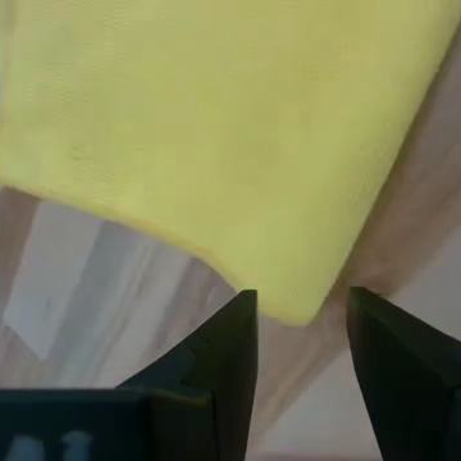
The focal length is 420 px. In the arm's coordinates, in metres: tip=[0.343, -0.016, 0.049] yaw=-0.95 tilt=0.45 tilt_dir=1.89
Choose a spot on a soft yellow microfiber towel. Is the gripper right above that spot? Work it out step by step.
Soft yellow microfiber towel: pixel (204, 117)
Going straight down, the gripper lands at: (345, 259)
Error right in the image ~ -0.058 m
Error up in the image ~ 0.053 m
Image right, in the arm's axes = (cos(yaw), sin(yaw)) = (cos(-0.95), sin(-0.95)) = (0.582, -0.813)
Image up, in the arm's axes = (-sin(yaw), cos(yaw)) = (0.813, 0.582)
Move = error right * image right + error up * image up = -0.058 * (0.582, -0.813) + 0.053 * (0.813, 0.582) = (0.009, 0.078) m
New position = tip + move = (0.343, -0.016) + (0.009, 0.078) = (0.352, 0.062) m
Length of the move = sqrt(0.009**2 + 0.078**2) = 0.079 m
Lined up (within 0.02 m)? 0.079 >= 0.02, so no
